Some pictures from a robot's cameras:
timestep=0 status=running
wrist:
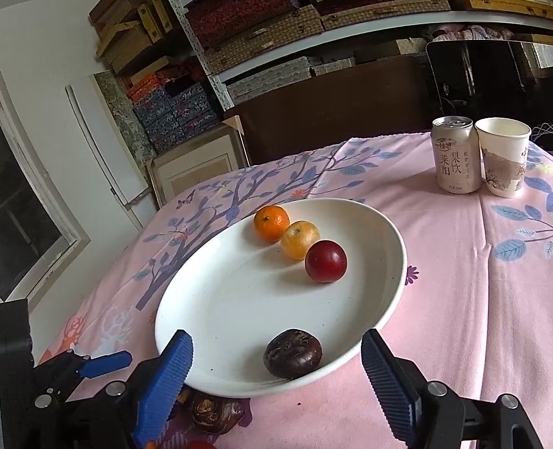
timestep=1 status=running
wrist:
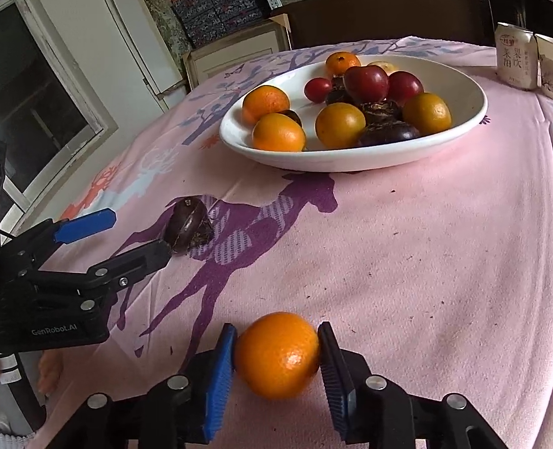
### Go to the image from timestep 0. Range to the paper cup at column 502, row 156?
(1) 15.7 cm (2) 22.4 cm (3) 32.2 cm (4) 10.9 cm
(2) 22.4 cm

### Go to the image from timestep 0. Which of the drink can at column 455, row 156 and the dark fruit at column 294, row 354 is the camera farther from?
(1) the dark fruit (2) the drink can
(2) the drink can

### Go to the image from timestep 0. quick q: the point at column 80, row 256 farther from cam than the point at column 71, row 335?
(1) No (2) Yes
(2) Yes

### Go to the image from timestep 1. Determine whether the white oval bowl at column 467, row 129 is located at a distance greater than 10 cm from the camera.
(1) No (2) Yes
(2) Yes

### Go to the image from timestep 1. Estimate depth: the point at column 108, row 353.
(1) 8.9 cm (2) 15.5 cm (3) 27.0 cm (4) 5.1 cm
(2) 15.5 cm

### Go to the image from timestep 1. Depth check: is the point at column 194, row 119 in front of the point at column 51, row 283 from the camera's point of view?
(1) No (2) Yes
(1) No

